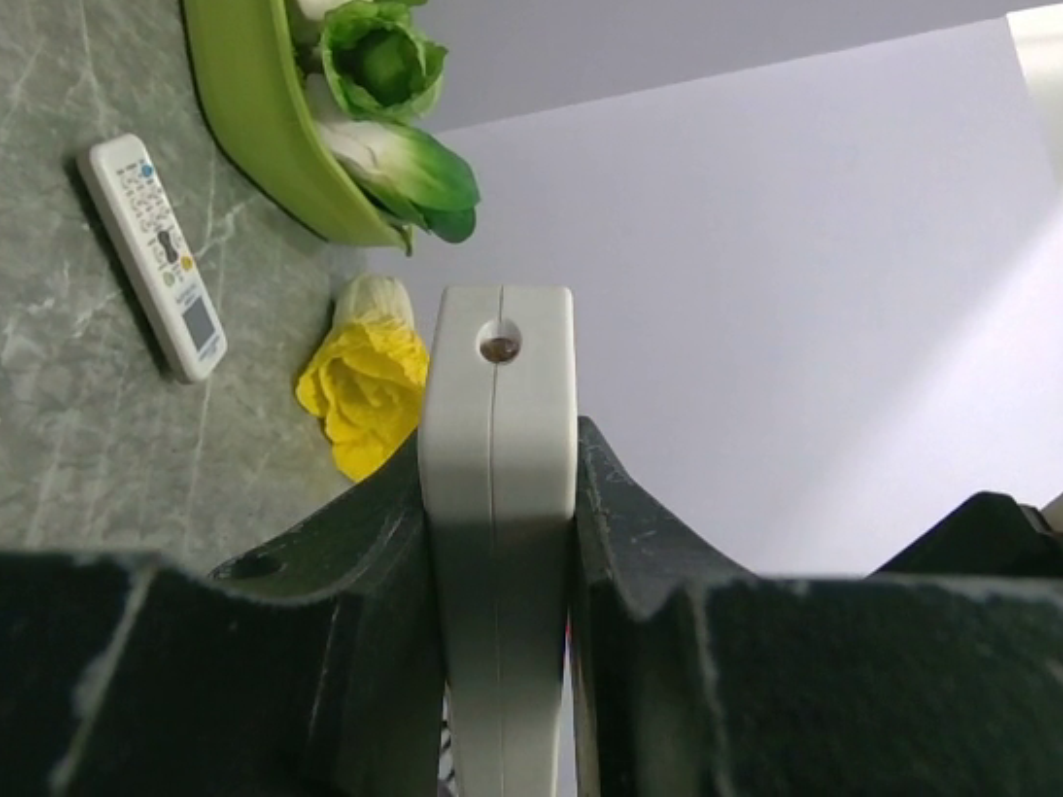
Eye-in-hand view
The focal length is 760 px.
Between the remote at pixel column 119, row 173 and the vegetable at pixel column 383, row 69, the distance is 21 centimetres.
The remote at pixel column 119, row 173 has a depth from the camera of 37 centimetres.
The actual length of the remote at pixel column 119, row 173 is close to 13 centimetres.
